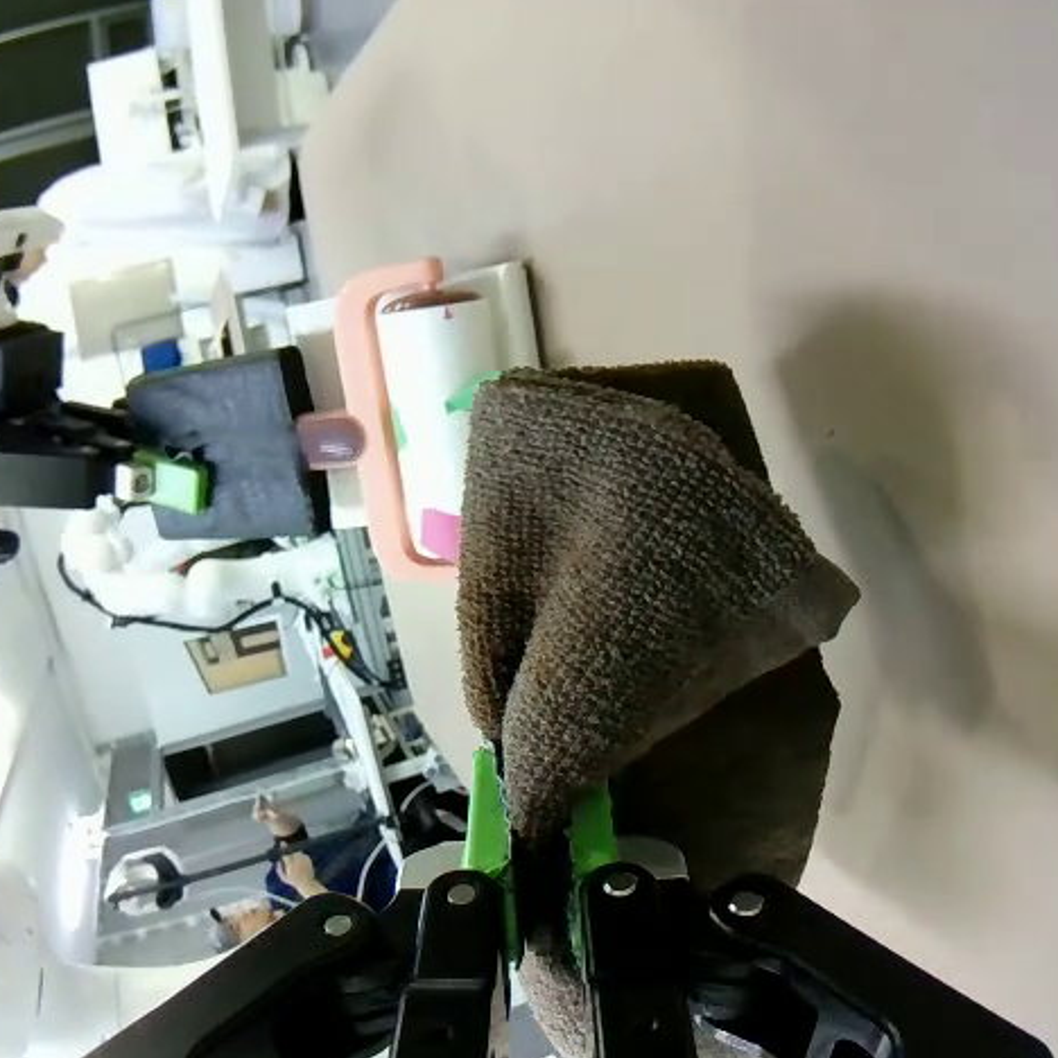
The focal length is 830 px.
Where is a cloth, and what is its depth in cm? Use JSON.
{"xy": [656, 604], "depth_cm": 12.7}
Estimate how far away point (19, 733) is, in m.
4.072
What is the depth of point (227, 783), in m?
5.619
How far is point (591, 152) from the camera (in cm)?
25.8
